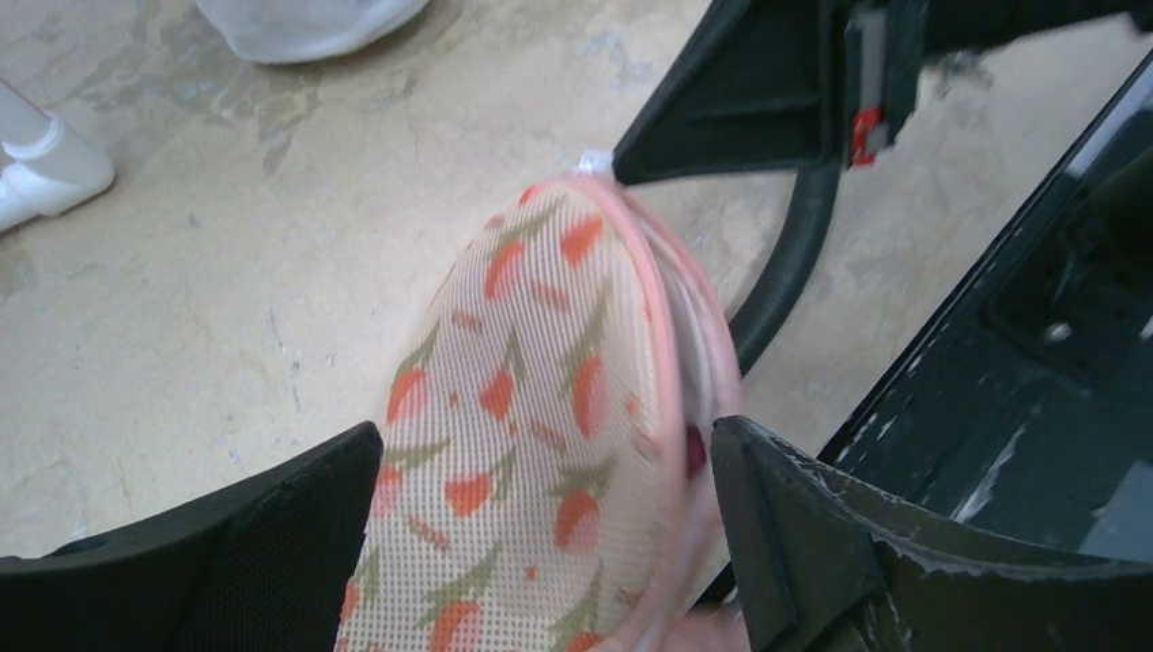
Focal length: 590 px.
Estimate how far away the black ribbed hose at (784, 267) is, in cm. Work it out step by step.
True size ≈ 2.4 cm
Endpoints: (768, 260), (808, 278)
Apparent size = √((808 - 768)² + (278 - 260)²) = 44 px
Distance = focal length × true size / apparent size = 590 × 2.4 / 44 = 32.2 cm
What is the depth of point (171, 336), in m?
0.34
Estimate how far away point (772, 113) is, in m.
0.21
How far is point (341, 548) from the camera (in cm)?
12.1
